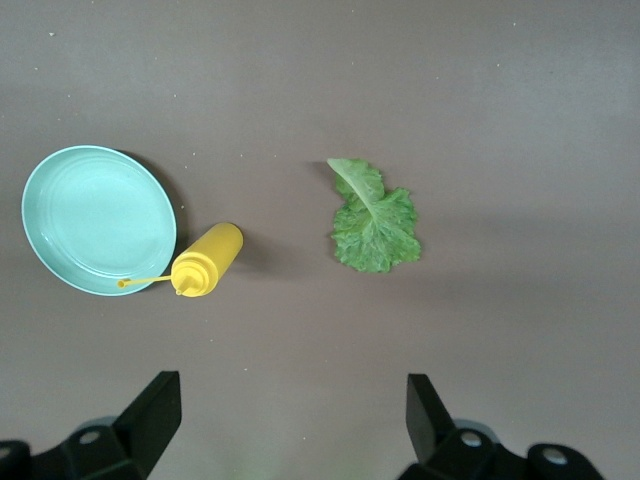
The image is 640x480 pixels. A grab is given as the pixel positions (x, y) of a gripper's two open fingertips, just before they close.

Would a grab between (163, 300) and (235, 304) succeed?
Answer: No

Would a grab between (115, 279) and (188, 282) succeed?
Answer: No

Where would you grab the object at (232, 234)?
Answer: [[173, 246], [223, 291]]

